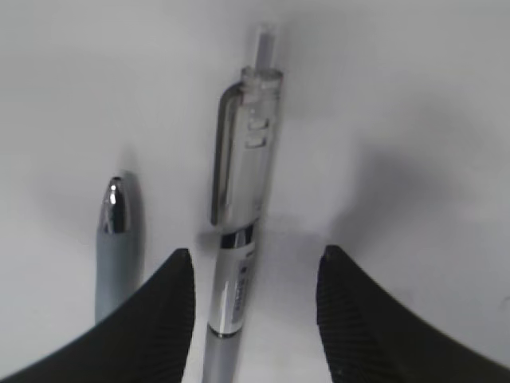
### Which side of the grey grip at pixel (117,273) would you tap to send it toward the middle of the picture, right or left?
left

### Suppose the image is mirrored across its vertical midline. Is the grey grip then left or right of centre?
right

